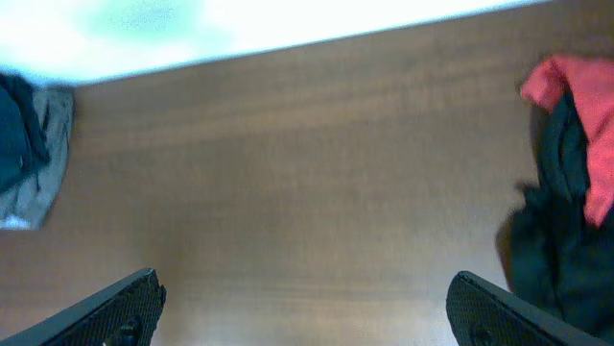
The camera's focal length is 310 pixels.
distance from the point at (596, 182) to the point at (446, 256), in centimeters?
Roughly 19.1 cm.

how far the point at (201, 236) from the point at (516, 252)
(in centimeters)
Roughly 45.0 cm.

Tell me if the point at (225, 237) is beyond 40 cm from the camera.
Yes.

